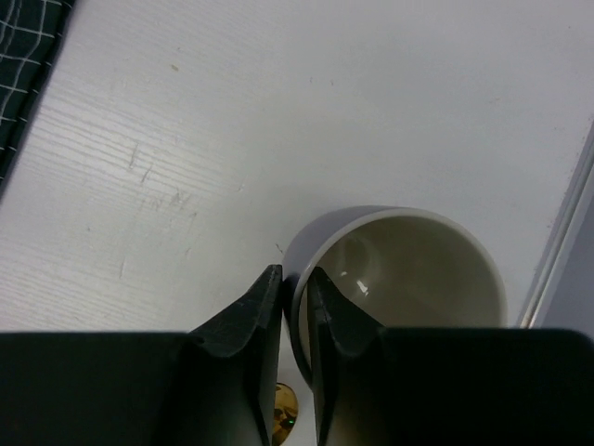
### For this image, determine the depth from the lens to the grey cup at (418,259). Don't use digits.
Eighteen centimetres.

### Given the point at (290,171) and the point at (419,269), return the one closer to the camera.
The point at (419,269).

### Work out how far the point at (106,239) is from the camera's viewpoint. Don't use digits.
Twenty-one centimetres.

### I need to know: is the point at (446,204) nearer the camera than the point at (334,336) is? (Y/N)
N.

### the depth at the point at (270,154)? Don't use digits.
Twenty-two centimetres.

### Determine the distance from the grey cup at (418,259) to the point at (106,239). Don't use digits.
Seventeen centimetres.

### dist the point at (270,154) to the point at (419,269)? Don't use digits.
Eleven centimetres.

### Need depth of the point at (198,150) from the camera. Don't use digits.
Twenty-one centimetres.

